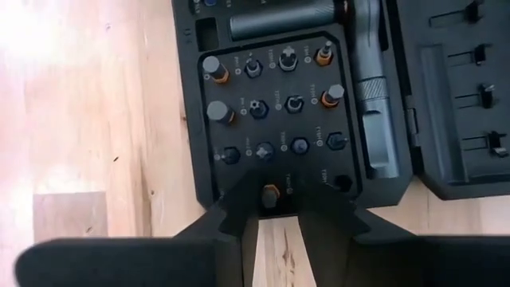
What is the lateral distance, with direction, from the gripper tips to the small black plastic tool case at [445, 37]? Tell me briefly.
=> Looks like 7.1 cm to the right.
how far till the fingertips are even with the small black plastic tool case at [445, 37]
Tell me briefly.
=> 2.2 cm along the approach axis.
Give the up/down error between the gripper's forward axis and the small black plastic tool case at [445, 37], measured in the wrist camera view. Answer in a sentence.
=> Shift 6.0 cm up to line up.
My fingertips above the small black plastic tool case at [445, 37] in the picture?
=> No.
